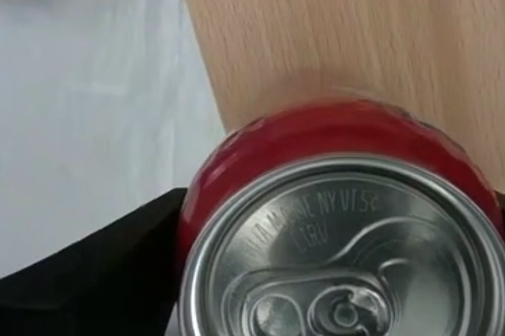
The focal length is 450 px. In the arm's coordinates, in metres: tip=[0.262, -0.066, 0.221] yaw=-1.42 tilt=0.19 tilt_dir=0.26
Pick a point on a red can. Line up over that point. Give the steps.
Red can: pixel (347, 242)
Where the gripper would land: (323, 206)
Offset right in the picture ≈ 0.002 m
Offset up in the picture ≈ 0.006 m, after correcting for the viewing angle (in raw pixels, the point is below the landing spot)
Picture right, in the arm's axes = (cos(yaw), sin(yaw)) = (cos(-1.42), sin(-1.42)) = (0.150, -0.989)
Picture up, in the arm's axes = (-sin(yaw), cos(yaw)) = (0.989, 0.150)
Move = offset right * picture right + offset up * picture up = 0.002 * (0.150, -0.989) + 0.006 * (0.989, 0.150) = (0.006, -0.001) m
New position = tip + move = (0.262, -0.066) + (0.006, -0.001) = (0.268, -0.067) m
Distance to move = sqrt(0.006^2 + (-0.001)^2) = 0.006 m
Lined up before the move (within 0.02 m)? 0.006 < 0.02, so yes
